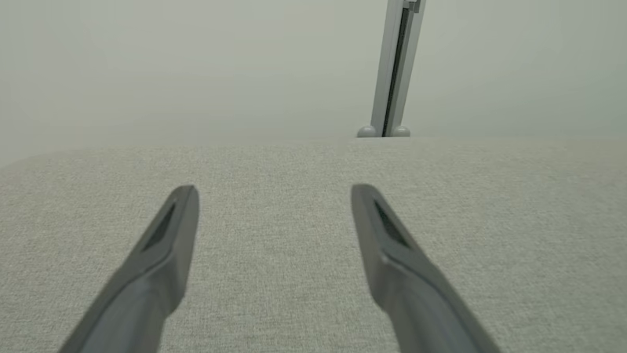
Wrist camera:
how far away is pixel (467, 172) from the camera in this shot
Approximately 41.6 centimetres
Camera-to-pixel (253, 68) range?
Approximately 74.5 centimetres
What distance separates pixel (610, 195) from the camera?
Approximately 39.0 centimetres
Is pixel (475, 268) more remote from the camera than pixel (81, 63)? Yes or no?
No
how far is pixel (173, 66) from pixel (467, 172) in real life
Approximately 57.2 centimetres
